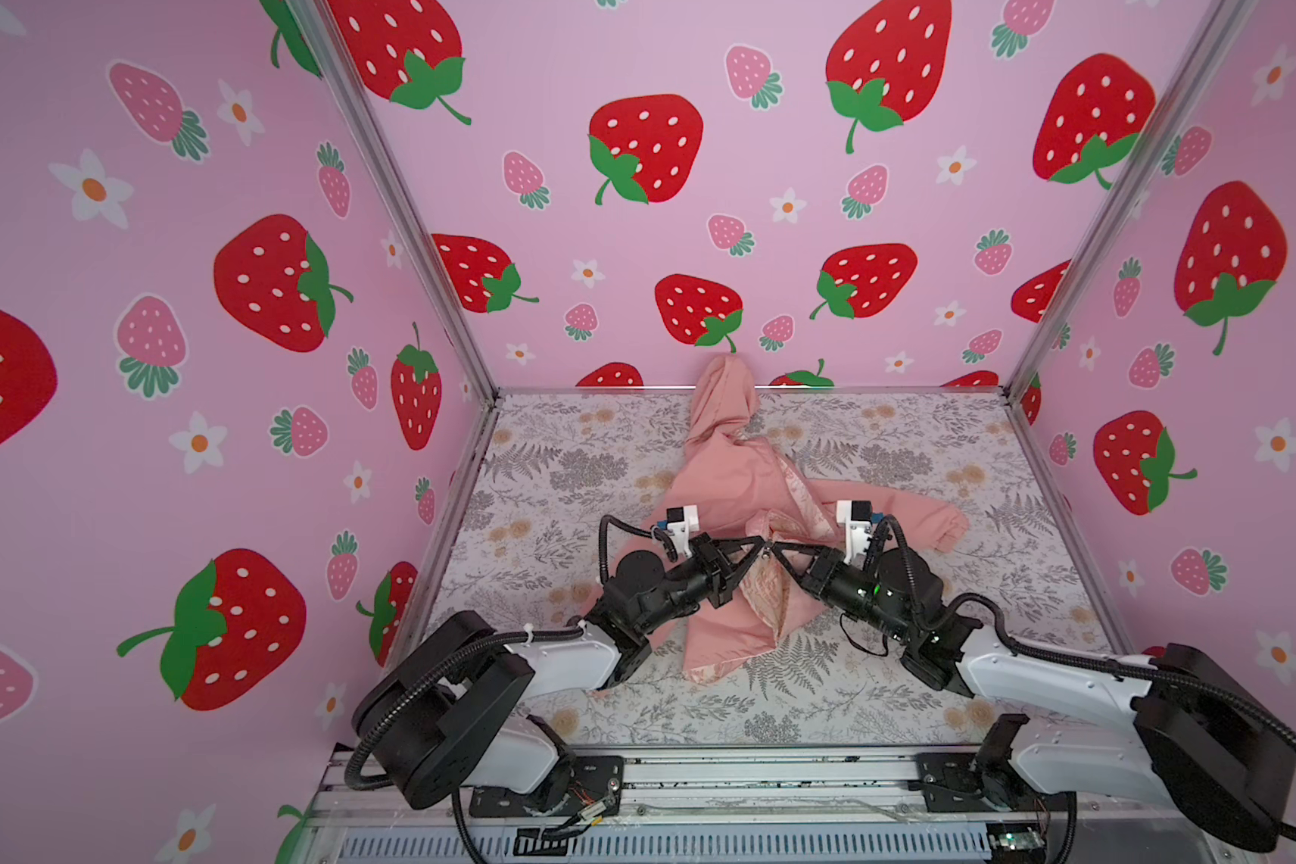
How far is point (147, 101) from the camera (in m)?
0.532
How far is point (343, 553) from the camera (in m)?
0.805
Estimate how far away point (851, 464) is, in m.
1.112
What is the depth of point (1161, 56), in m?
0.787
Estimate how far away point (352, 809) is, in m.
0.744
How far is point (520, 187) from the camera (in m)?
0.926
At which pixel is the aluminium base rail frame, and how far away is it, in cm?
(755, 806), 74.5 cm
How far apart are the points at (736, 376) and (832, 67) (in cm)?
51.9
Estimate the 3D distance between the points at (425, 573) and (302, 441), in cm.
37.4
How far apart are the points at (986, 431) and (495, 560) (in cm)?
101.3
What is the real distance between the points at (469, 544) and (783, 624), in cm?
58.2
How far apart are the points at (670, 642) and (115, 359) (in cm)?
72.3
